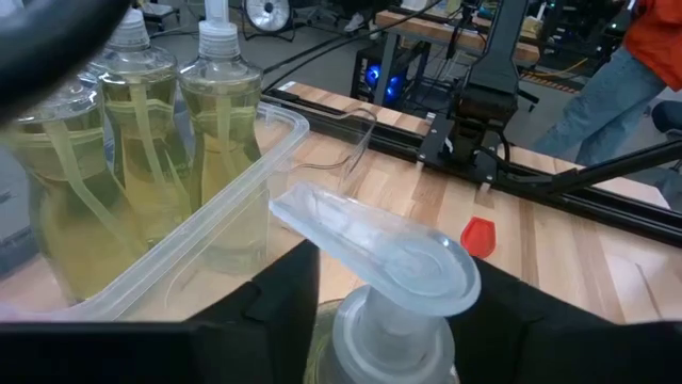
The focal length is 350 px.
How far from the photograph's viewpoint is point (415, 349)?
0.088 metres

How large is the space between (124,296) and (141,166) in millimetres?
142

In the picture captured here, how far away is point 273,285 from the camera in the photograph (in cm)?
7.2

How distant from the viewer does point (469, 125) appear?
1.683ft

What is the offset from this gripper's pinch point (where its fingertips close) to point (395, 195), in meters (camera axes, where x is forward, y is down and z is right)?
(0.400, -0.018, 0.067)

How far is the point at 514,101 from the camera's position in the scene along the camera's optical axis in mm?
457

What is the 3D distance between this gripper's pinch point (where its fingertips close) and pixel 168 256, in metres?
0.125

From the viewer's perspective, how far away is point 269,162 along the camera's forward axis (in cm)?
26.3

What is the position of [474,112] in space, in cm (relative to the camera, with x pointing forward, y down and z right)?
(48.1, -11.6, 18.4)

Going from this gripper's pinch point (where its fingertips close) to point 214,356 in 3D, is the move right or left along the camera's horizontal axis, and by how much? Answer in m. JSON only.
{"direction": "left", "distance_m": 0.024}

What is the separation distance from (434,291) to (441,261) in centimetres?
1.0

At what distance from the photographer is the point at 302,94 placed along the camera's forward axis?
750mm

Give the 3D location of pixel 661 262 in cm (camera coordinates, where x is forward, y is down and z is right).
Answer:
(46.4, 9.2, 43.2)

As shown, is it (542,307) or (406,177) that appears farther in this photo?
(406,177)

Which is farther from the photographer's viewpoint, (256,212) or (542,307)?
(256,212)

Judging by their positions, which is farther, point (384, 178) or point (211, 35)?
point (384, 178)

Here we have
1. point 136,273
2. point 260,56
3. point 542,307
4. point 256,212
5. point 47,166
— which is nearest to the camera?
point 542,307

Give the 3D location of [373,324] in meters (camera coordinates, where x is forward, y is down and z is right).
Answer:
(0.089, 0.034, 0.008)

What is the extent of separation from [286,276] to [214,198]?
6.21 inches

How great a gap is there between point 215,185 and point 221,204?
8.5 centimetres

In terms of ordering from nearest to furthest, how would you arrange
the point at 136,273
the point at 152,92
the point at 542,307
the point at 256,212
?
1. the point at 542,307
2. the point at 136,273
3. the point at 152,92
4. the point at 256,212

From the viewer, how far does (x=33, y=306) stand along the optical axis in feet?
0.993

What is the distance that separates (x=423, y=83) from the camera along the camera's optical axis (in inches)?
114.92

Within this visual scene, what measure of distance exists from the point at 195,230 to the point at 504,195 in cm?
48.9

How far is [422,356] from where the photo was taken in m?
0.089

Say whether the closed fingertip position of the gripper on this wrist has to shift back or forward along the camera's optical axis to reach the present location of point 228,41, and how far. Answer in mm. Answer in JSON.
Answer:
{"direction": "forward", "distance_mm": 136}

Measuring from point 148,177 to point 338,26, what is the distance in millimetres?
4743
